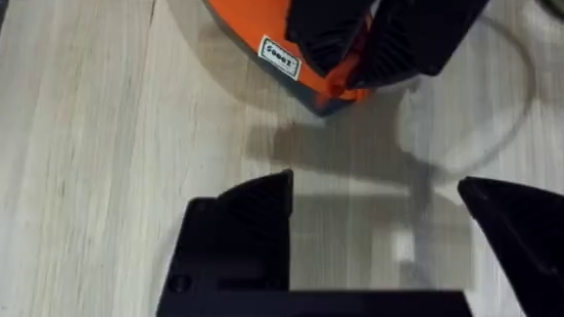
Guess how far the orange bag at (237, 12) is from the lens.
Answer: 28 cm.
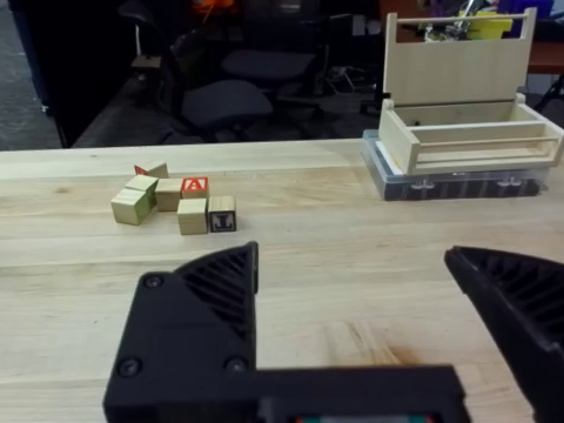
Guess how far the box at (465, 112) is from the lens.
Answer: 58 cm.
